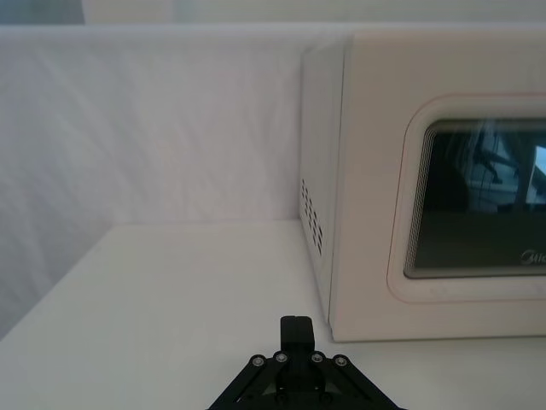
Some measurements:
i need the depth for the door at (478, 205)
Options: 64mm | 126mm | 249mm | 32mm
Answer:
249mm
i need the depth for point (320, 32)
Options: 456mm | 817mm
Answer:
456mm
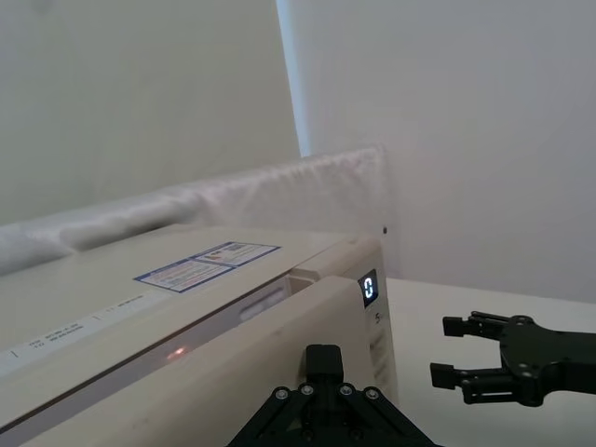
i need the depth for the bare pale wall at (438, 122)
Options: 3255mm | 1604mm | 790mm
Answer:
790mm
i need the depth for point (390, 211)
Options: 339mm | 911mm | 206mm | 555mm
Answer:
911mm
